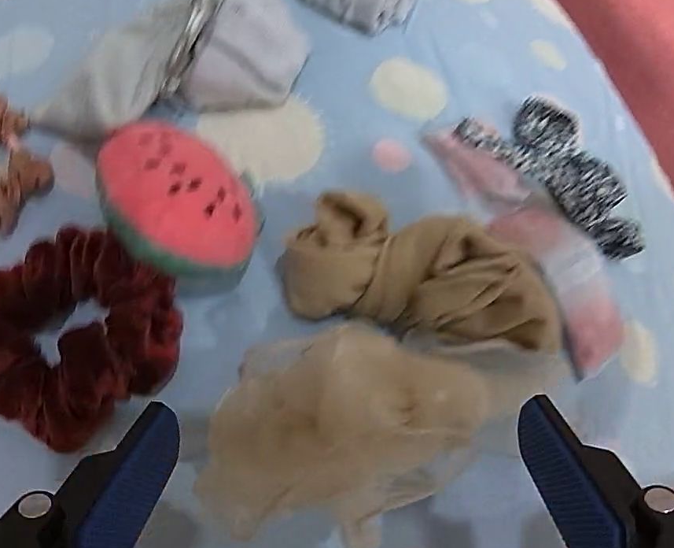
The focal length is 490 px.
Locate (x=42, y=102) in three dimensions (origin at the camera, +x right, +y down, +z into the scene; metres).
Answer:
(-0.148, -0.085, 0.198)

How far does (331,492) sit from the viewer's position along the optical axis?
13.3cm

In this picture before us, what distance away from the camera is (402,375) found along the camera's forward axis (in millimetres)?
143

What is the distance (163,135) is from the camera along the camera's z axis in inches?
6.54

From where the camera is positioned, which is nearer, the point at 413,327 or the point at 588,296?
the point at 413,327

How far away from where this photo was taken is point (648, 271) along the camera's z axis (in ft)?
0.822

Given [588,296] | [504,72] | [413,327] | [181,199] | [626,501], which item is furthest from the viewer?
[504,72]

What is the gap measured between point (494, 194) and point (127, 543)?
0.687 ft

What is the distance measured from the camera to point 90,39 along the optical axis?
8.68 inches

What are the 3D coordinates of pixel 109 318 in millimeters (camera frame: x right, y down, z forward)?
(-77, 15, 151)

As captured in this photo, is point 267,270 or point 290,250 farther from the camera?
point 267,270

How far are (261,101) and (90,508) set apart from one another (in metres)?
0.192

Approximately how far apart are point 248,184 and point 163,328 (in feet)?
0.251

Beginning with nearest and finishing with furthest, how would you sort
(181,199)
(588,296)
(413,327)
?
(181,199), (413,327), (588,296)

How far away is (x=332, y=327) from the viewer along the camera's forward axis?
188 millimetres

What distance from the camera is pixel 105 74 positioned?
17.5cm

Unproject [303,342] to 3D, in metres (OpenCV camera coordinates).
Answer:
(-0.012, 0.026, 0.179)

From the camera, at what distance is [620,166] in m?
0.285

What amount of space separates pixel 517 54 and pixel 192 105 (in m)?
0.233

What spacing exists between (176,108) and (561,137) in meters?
0.206

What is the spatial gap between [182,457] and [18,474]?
0.064m

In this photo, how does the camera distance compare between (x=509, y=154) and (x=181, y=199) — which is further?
(x=509, y=154)

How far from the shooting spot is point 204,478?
0.510 ft
